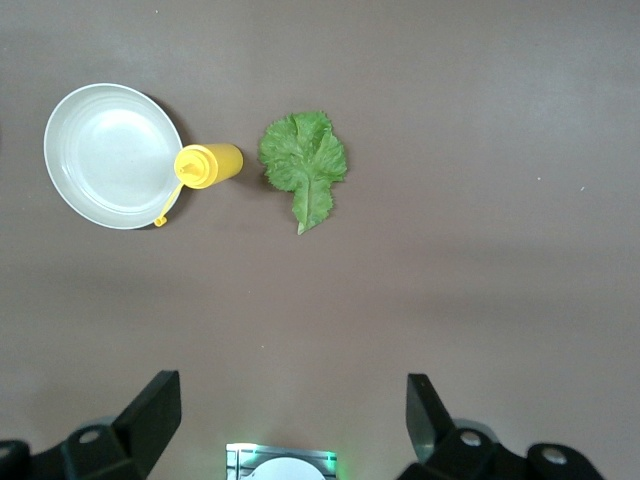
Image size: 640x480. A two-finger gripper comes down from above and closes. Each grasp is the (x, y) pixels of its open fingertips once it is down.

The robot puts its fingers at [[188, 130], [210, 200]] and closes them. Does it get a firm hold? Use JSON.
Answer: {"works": true}

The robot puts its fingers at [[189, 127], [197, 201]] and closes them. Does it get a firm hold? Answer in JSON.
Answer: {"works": true}

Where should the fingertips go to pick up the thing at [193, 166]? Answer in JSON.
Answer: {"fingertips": [[194, 135], [210, 194]]}

